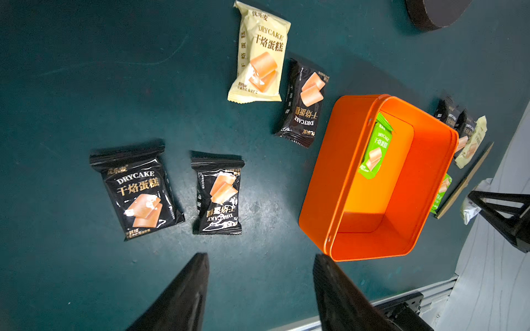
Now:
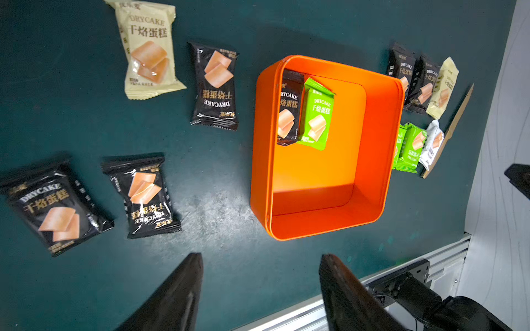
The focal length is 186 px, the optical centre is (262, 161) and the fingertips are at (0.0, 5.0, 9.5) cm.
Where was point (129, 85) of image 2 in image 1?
[235, 89]
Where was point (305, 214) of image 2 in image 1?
[342, 235]
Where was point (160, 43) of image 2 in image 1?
[274, 56]
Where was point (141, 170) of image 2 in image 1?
[226, 171]
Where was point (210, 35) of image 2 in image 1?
[308, 55]
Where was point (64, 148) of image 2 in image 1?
[160, 136]
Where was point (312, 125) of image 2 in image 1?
[371, 155]
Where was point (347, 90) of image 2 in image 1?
[402, 129]
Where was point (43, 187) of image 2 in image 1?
[139, 172]
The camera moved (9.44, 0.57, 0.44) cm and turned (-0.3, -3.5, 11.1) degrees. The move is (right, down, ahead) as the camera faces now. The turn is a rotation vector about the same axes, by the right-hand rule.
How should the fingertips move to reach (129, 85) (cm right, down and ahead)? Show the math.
In image 1: (235, 89)
Lens distortion: small
With the camera's turn undone = (235, 89) rotated by (0.3, 3.5, -11.1) degrees = (233, 94)
Disparity in x = 233 - 129 = 104 px
Pixels from centre = 233 - 262 = -29 px
Depth = (focal length * move right - pixels from centre * move ahead) / disparity = (186 * 9.44 - (-29) * 0.44) / 104 = (1755.84 - (-12.76)) / 104 = 1768.6 / 104 = 17.0 cm
Right of the camera: about -12.2 cm
Down from the camera: about -6.5 cm
Offset = (right, down, depth) - fingertips = (-12.2, -6.5, 17.0) - (0.0, 5.0, 9.5) = (-12.2, -11.5, 7.5) cm
Between the fingers? no
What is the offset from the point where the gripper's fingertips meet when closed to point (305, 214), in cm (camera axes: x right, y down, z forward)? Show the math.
In image 1: (342, 235)
Lens distortion: small
With the camera's turn undone = (342, 235) rotated by (0.3, 3.5, -11.1) degrees = (369, 218)
Disparity in x = 369 - 305 = 64 px
Pixels from centre = 369 - 262 = 107 px
Depth = (focal length * move right - pixels from centre * move ahead) / disparity = (186 * 9.44 - 107 * 0.44) / 64 = (1755.84 - 47.08) / 64 = 1708.76 / 64 = 26.7 cm
Right of the camera: about 6.1 cm
Down from the camera: about 7.2 cm
Offset = (right, down, depth) - fingertips = (6.1, 7.2, 26.7) - (0.0, 5.0, 9.5) = (6.1, 2.2, 17.2) cm
Between the fingers? no
